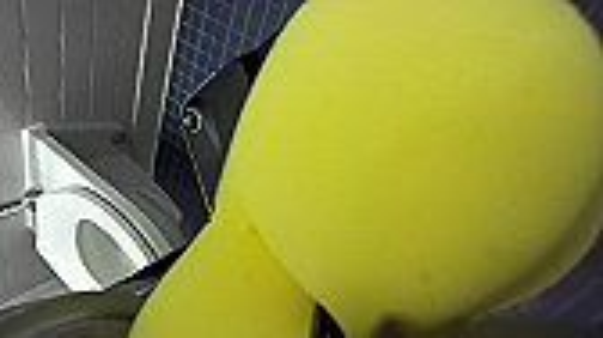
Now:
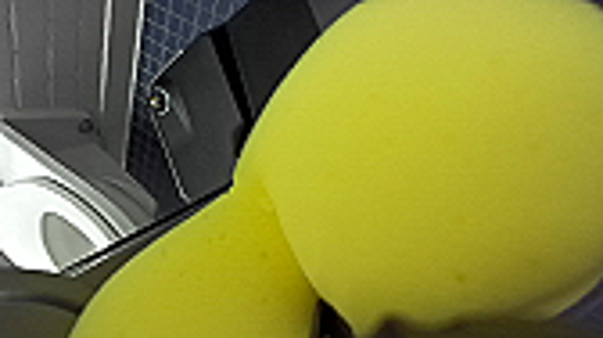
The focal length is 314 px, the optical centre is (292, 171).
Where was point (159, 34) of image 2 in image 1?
[191, 52]
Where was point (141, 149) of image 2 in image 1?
[168, 159]
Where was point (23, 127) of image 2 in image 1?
[64, 138]
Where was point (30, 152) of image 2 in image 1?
[70, 163]
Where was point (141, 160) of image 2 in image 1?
[168, 170]
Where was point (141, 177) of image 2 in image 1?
[168, 188]
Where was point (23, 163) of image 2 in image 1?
[62, 172]
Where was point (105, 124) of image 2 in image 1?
[137, 135]
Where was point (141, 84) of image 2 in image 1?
[171, 99]
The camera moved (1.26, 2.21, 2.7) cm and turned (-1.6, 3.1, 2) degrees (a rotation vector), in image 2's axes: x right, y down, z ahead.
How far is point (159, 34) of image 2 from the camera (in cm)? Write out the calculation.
Same point in image 1: (191, 52)
Lens distortion: small
Without the rotation = (191, 52) rotated by (1.6, -3.1, -2) degrees = (166, 43)
Disparity in y = 43 − 34 = 9 px, too small to triangulate
Depth by eye ≈ 94.7 cm
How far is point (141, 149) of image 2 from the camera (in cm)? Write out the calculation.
Same point in image 1: (168, 159)
Lens distortion: small
Without the rotation = (168, 159) rotated by (1.6, -3.1, -2) degrees = (147, 155)
Disparity in x = 147 − 141 = 6 px, too small to triangulate
Depth by eye ≈ 111.6 cm
